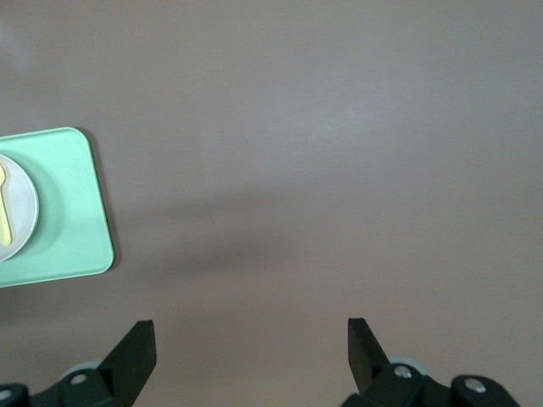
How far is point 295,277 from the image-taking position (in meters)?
0.604

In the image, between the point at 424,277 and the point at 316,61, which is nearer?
the point at 316,61

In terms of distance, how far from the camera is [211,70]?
552 mm

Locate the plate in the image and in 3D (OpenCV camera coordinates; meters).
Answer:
(21, 213), at (-0.455, 0.015, 0.587)

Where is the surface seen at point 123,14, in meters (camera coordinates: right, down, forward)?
(-0.249, -0.316, 0.540)

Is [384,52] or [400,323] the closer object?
[384,52]

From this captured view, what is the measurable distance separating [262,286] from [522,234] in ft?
1.569

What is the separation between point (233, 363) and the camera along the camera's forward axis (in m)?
0.631

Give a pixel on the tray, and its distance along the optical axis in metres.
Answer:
[72,224], 0.589 metres

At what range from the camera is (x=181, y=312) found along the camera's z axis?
61.8 centimetres

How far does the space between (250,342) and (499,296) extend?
472mm

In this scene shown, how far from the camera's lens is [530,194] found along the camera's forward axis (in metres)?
0.574

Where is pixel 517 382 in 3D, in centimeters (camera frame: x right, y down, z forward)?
(46.9, 34.3, 62.8)

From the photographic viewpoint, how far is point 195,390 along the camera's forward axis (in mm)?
642

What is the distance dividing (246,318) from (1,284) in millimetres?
463

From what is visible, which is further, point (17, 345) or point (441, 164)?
point (17, 345)

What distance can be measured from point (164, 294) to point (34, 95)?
41.7 cm

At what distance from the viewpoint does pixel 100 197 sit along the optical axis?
583 millimetres

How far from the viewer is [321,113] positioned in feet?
1.835
